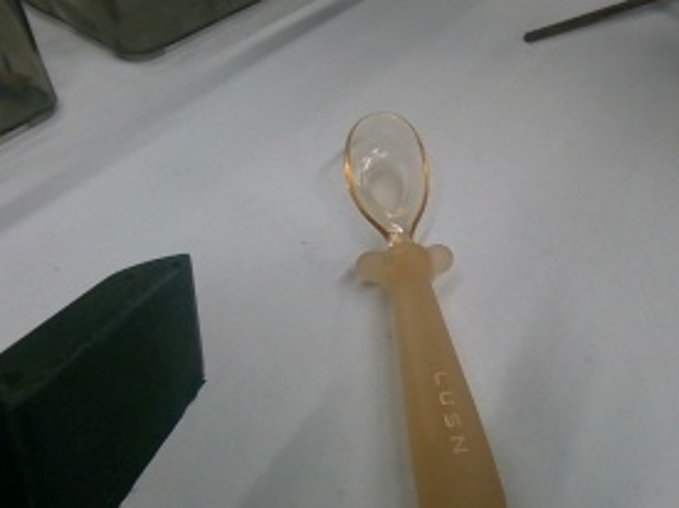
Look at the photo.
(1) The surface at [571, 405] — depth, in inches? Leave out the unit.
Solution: 5.4
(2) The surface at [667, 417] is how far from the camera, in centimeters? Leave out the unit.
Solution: 13.5
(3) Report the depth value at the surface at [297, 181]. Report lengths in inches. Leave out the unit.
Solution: 7.1
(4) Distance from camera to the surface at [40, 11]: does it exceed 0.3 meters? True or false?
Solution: false
